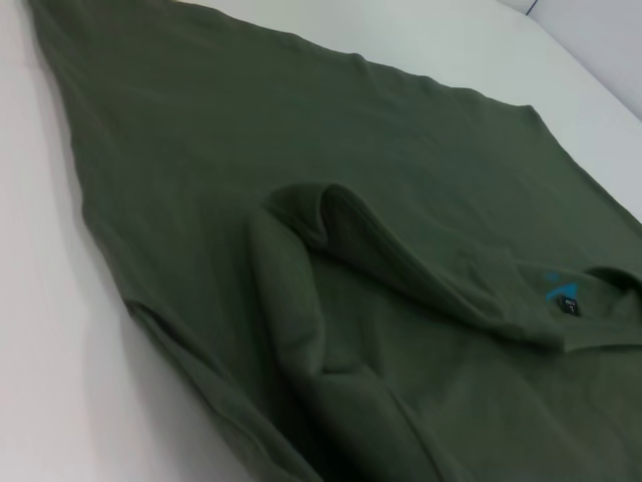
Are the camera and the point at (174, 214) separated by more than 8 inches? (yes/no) yes
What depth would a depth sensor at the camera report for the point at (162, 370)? 8.4 inches
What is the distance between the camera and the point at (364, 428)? 8.9 inches
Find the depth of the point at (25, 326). 7.9 inches
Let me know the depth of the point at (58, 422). 7.3 inches
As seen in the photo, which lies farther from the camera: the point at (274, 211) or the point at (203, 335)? the point at (274, 211)
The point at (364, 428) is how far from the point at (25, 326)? 4.8 inches
